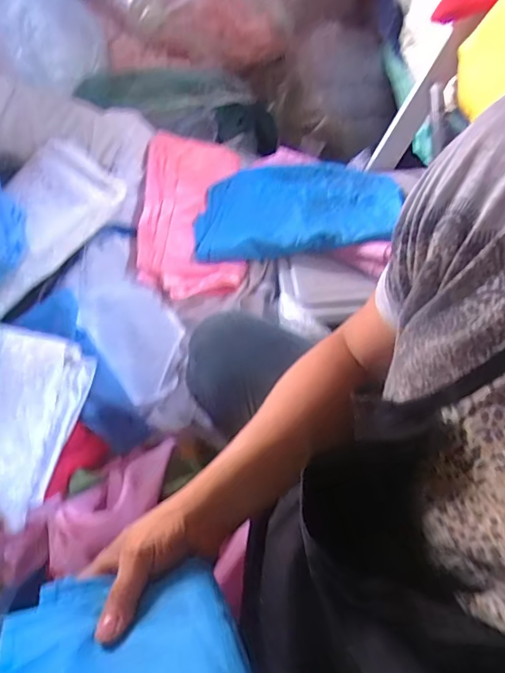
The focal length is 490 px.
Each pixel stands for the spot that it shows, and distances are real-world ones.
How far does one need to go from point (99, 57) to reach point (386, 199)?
756 mm

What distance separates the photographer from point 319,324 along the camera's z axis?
2.651 ft

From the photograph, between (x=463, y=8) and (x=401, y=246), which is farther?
(x=463, y=8)

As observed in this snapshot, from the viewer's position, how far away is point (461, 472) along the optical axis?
25.5cm

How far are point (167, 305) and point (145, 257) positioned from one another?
9.6 centimetres

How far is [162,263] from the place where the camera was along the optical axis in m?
0.89

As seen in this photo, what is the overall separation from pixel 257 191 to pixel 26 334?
0.50 metres

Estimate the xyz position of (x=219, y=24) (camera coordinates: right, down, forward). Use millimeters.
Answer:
(-80, -769, 1214)

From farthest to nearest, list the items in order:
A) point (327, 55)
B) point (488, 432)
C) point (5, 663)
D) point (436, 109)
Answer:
point (327, 55) > point (436, 109) > point (5, 663) > point (488, 432)

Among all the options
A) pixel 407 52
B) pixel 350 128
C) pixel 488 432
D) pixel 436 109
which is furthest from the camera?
pixel 350 128

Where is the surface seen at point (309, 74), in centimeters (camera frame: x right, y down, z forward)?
(15.3, -70.8, 133.2)

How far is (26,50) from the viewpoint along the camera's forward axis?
3.321 ft

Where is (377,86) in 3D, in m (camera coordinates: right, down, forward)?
(0.349, -0.699, 1.377)

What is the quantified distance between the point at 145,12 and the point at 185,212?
0.64 meters

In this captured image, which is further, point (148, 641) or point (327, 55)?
point (327, 55)

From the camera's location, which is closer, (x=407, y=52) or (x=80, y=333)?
(x=80, y=333)

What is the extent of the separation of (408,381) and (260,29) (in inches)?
51.71

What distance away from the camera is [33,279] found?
0.87 m

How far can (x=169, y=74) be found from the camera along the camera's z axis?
1.24 m

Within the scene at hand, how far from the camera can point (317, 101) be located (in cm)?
130.9

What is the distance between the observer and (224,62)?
4.120 ft

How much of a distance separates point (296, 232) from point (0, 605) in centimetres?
74.1

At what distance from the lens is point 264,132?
4.028 feet
